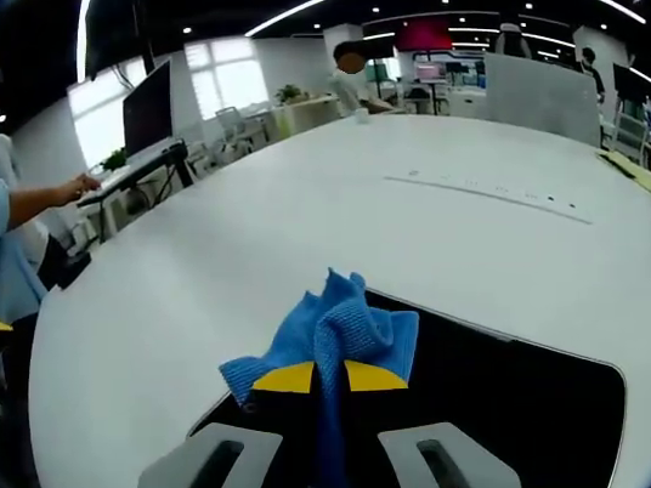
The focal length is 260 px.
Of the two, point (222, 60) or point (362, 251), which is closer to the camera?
point (362, 251)

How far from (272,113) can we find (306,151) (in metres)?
3.592

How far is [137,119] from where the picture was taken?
56.2 centimetres

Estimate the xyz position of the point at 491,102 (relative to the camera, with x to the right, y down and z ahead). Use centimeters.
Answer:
(58.8, -49.9, 65.4)

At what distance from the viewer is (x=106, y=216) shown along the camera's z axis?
4.140ft

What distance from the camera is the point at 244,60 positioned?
4.105 m

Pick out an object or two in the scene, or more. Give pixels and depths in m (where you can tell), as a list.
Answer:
- crumpled blue cleaning cloth [333,328]: 0.114 m
- flat dark mirror [497,395]

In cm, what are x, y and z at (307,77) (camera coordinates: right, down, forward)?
(-39.2, -410.0, 527.2)

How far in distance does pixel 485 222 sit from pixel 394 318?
171 millimetres

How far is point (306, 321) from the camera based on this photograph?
0.133 m

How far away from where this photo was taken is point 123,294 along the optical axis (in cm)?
23.8

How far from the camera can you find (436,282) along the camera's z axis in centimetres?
17.5

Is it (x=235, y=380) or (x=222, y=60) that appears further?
(x=222, y=60)

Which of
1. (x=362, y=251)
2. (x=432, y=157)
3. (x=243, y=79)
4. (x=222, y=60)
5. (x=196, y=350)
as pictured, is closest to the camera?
(x=196, y=350)

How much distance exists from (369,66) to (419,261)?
4048 mm

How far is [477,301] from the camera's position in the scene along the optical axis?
151 mm

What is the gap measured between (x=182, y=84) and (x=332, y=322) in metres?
5.113

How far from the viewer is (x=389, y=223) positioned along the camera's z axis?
25.0cm
